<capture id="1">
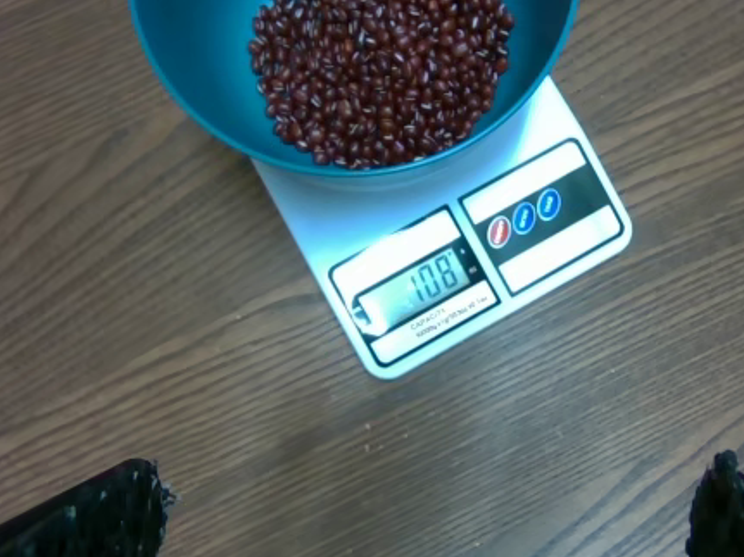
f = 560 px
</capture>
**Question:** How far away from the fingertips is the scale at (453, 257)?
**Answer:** 18.8 cm

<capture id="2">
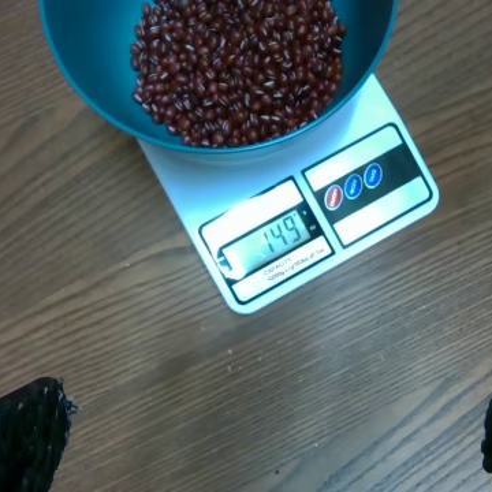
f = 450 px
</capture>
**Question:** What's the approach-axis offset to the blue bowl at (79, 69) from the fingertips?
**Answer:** 15.6 cm

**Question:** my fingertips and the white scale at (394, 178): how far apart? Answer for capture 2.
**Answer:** 21.3 cm

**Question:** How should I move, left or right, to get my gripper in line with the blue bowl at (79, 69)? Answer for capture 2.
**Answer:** Left

